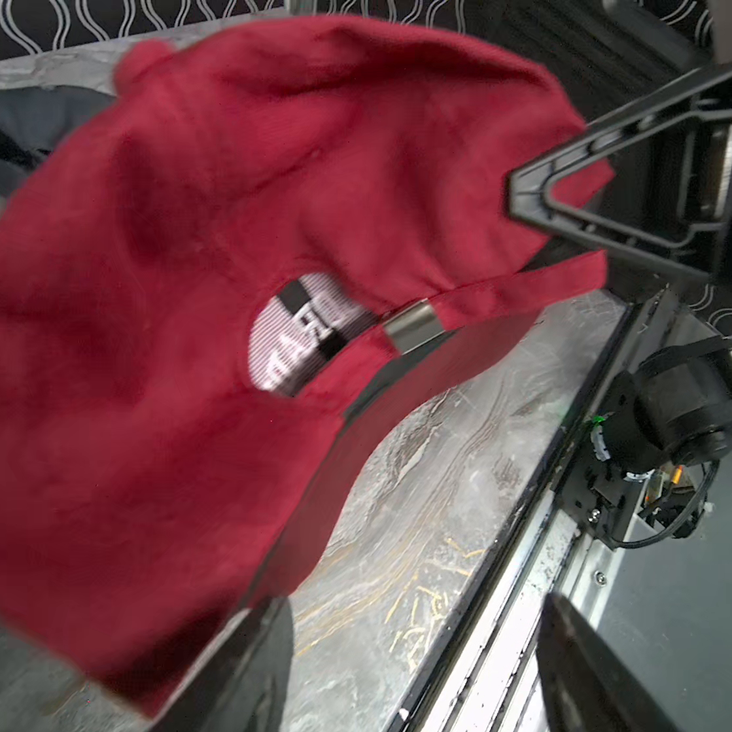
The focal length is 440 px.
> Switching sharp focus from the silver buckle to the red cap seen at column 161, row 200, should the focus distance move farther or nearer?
nearer
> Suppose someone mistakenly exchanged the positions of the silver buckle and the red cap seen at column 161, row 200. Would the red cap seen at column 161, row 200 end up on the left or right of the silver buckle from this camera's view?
right
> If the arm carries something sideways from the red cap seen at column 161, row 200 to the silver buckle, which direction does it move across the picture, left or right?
right
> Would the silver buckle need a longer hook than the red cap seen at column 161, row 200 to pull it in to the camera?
yes
